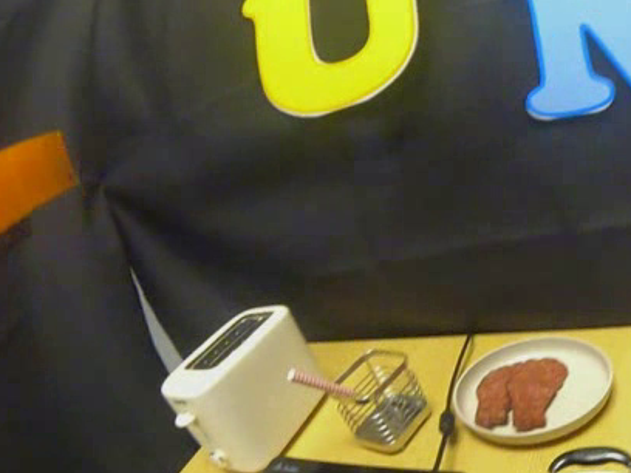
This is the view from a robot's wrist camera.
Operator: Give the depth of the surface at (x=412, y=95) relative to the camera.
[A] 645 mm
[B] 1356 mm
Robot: [A] 645 mm
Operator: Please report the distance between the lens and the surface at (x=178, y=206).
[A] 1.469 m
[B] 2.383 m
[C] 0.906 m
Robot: [C] 0.906 m
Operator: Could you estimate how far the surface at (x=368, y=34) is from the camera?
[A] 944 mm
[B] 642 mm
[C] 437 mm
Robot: [B] 642 mm
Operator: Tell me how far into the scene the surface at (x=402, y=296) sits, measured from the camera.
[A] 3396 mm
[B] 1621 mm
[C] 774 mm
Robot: [C] 774 mm
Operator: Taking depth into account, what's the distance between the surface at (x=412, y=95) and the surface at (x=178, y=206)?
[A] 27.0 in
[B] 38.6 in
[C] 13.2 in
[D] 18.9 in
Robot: [D] 18.9 in
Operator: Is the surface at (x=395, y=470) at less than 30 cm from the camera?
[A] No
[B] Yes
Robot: [A] No
